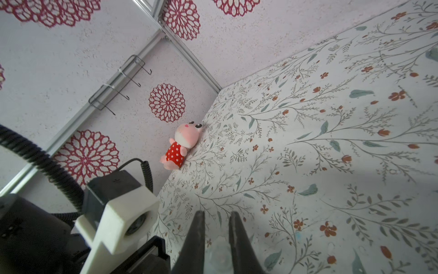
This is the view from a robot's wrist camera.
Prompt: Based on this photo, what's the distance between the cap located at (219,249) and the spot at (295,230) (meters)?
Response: about 0.198 m

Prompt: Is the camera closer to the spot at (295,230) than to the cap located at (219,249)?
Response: no

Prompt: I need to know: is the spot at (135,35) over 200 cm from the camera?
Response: no

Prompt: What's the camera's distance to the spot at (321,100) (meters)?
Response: about 0.306 m

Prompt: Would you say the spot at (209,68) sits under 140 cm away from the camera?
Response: yes

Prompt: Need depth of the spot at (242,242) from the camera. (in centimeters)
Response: about 6.8 cm

